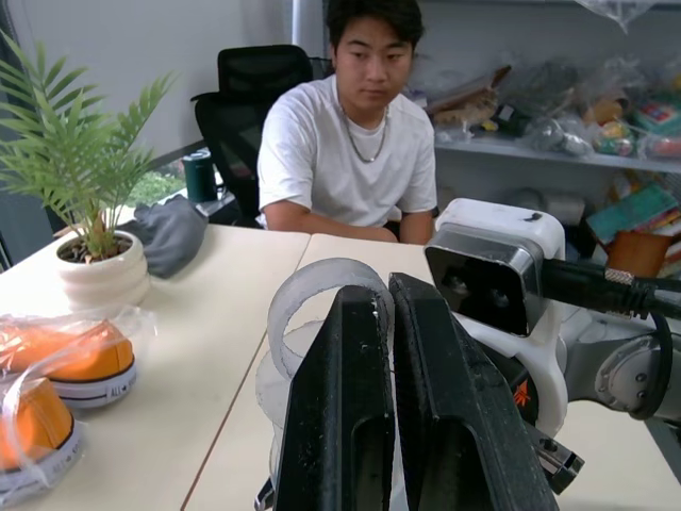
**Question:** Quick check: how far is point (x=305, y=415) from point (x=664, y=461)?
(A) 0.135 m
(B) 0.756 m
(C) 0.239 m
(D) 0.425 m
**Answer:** (D)

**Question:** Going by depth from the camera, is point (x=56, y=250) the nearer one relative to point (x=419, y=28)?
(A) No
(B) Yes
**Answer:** (B)

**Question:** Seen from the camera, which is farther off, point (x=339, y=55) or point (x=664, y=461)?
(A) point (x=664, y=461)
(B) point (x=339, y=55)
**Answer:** (B)

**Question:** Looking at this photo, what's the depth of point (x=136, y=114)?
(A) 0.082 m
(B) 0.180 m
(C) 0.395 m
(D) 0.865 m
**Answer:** (C)

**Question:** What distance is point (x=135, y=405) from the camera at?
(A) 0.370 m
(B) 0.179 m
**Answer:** (A)

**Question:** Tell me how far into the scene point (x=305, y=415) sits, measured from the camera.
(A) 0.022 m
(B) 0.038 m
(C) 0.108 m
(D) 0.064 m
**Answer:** (D)

